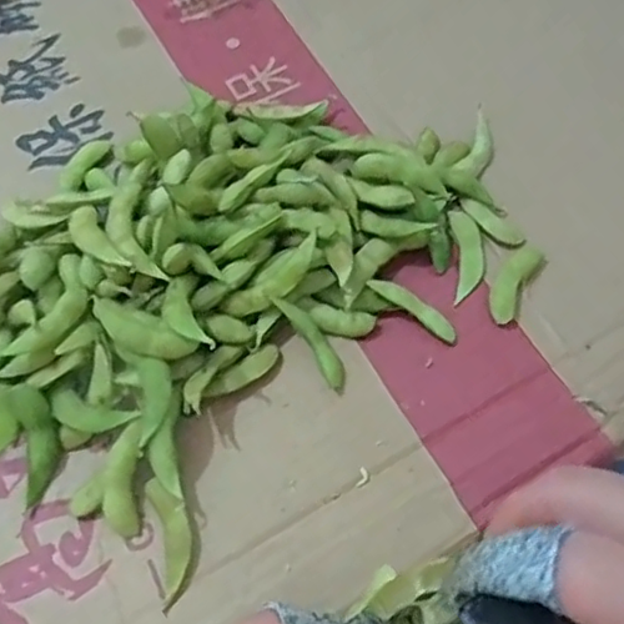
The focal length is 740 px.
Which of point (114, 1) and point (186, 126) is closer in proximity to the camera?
point (186, 126)

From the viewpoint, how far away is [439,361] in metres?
0.31

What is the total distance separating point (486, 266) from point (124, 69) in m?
0.22

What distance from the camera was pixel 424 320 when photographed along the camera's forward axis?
31.2 cm

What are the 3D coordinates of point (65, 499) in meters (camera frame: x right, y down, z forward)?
(-0.097, 0.074, 0.297)

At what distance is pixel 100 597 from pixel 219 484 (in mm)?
58

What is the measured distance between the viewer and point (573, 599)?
209 millimetres

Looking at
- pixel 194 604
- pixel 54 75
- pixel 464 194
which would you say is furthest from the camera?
pixel 54 75

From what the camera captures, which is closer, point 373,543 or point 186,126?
point 373,543

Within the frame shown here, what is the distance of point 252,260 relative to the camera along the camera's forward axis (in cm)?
31.0

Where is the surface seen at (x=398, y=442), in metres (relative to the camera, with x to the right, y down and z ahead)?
(0.035, 0.052, 0.296)

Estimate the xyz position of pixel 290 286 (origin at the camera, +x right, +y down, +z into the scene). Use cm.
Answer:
(-0.9, -1.1, 30.5)

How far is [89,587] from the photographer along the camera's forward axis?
281mm

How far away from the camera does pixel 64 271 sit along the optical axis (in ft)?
1.03

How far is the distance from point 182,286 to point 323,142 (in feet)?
0.33

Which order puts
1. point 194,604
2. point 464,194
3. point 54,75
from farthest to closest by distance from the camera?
point 54,75 → point 464,194 → point 194,604

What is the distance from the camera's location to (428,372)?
1.011ft

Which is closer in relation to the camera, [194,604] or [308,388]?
[194,604]

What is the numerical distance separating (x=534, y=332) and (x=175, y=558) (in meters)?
0.17

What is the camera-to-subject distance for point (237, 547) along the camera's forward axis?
283 millimetres

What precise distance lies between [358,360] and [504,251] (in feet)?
0.28

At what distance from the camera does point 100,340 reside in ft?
0.98

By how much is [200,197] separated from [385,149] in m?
0.09
